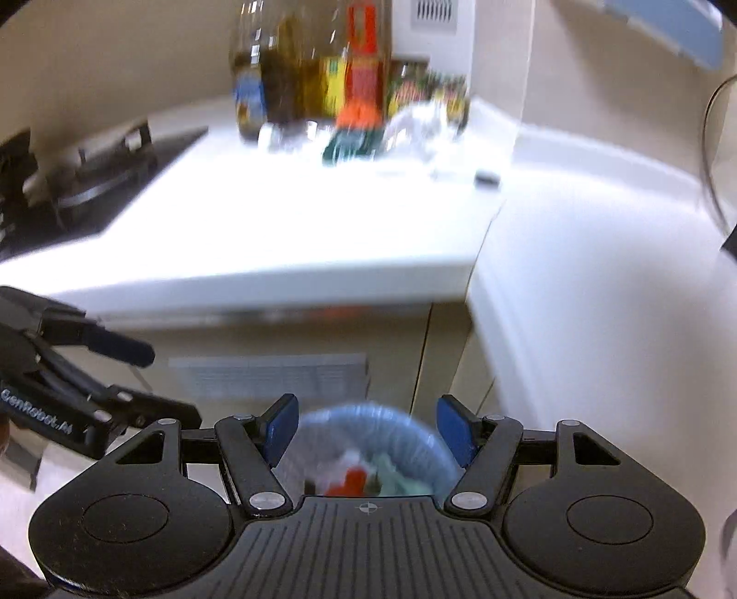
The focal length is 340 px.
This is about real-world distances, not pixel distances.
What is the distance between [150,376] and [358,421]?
0.886 ft

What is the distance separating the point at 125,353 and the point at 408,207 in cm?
26.0

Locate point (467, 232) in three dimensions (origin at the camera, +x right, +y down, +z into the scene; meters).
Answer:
(0.084, -0.071, 0.268)

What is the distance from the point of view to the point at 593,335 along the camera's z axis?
0.19m

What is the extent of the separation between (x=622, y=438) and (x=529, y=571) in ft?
0.50

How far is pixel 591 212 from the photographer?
0.32 metres

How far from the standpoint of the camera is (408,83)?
44.7cm

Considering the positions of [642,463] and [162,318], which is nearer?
[642,463]

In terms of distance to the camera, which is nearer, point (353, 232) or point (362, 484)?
point (353, 232)

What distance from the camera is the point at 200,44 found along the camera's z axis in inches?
19.77

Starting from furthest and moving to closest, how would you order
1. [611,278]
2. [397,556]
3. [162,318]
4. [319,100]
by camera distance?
[319,100]
[162,318]
[611,278]
[397,556]

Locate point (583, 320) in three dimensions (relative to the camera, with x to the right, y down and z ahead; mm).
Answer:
(147, 0, 198)

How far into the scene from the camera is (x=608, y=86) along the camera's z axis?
29.7 centimetres

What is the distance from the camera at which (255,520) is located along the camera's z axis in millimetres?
52

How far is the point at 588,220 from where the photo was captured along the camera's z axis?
0.30 m

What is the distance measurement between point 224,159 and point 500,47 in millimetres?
435

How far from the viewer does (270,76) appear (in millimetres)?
389

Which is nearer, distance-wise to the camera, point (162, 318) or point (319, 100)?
point (162, 318)

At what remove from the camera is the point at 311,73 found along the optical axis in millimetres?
462

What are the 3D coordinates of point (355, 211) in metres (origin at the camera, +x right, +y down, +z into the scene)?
(-0.008, -0.094, 0.290)

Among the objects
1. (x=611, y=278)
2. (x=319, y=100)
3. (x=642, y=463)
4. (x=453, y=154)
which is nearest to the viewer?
(x=642, y=463)

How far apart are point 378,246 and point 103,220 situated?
33.9cm

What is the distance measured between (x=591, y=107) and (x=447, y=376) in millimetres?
416
